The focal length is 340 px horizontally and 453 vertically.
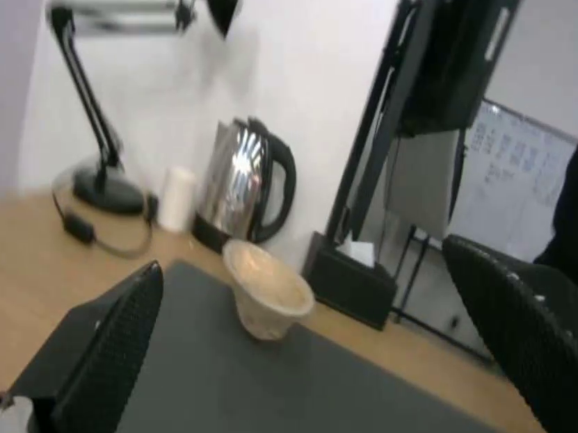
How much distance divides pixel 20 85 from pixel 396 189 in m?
1.845

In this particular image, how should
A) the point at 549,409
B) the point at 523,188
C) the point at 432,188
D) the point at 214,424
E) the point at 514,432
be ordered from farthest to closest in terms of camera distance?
1. the point at 523,188
2. the point at 432,188
3. the point at 514,432
4. the point at 214,424
5. the point at 549,409

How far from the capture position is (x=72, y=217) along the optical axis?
0.506 metres

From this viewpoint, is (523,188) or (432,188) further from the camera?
(523,188)

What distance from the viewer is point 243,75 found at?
0.834m

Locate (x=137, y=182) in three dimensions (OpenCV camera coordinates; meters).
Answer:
(-0.406, -0.068, 0.887)

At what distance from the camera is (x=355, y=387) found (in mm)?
530

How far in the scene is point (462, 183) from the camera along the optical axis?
270.0 cm

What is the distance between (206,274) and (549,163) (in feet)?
9.436

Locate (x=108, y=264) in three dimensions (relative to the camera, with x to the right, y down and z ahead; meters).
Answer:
(-0.272, 0.055, 0.495)

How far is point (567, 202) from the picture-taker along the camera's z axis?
46.31 inches

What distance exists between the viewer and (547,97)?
269.2 cm

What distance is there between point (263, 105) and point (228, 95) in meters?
0.089

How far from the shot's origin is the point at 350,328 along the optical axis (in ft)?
2.365

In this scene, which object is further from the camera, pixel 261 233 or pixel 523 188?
pixel 523 188

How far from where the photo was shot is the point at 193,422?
328 mm

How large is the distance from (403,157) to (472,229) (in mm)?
1144

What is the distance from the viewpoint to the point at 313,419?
0.419 metres

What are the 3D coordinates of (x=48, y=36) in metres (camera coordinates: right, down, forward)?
(-0.615, -0.346, 0.837)

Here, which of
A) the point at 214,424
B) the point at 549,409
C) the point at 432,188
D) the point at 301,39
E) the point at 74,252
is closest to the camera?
the point at 549,409

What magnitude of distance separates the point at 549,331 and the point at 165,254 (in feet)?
1.976

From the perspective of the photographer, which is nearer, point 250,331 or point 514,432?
point 250,331

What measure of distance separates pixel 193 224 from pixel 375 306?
433 millimetres
